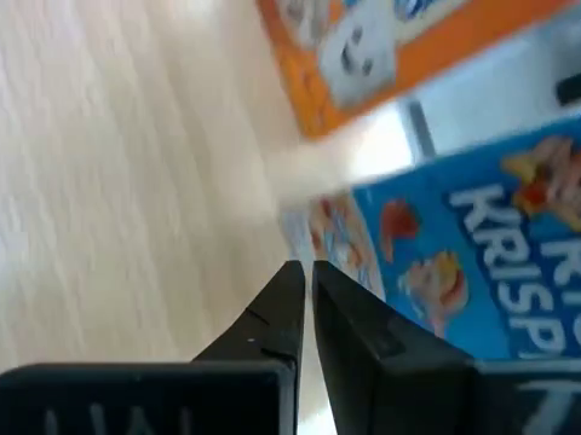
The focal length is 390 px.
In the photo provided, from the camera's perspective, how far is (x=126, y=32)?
13.5cm

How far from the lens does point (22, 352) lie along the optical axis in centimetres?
11.0

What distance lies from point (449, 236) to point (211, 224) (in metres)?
0.08

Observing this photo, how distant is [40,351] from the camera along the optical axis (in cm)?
11.2

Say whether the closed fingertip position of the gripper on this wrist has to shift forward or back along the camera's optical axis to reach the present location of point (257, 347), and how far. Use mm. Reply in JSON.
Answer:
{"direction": "back", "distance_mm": 48}

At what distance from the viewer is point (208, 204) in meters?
0.14

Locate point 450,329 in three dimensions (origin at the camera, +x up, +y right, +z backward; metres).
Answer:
(-0.029, 0.042, -0.104)

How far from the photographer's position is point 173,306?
13.1cm

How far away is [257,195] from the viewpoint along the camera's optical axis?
150 mm

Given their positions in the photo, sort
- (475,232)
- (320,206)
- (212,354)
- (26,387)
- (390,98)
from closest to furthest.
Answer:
(26,387) → (212,354) → (475,232) → (390,98) → (320,206)

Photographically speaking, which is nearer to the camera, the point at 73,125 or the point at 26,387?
the point at 26,387

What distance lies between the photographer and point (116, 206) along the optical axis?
0.13m

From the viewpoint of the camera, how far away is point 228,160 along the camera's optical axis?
147mm

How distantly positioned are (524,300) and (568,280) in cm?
1.0

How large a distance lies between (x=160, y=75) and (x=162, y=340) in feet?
0.30

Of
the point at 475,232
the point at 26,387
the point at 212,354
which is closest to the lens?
the point at 26,387

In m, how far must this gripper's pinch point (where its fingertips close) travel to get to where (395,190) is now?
0.03

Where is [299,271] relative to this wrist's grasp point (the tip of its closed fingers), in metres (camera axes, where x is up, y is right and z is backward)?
(0.005, -0.005, 0.011)

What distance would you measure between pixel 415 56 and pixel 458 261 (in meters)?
0.05

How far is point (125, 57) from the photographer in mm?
134

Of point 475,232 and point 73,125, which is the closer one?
point 475,232

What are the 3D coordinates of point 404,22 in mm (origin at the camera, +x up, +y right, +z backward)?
(49, 29, -100)

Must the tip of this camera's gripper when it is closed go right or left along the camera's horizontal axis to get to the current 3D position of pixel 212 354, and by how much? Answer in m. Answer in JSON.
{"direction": "left", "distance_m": 0.019}

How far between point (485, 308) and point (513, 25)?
2.45 inches

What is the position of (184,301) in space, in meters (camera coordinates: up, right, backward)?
(-0.029, -0.036, -0.133)

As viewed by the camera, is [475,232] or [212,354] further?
[475,232]
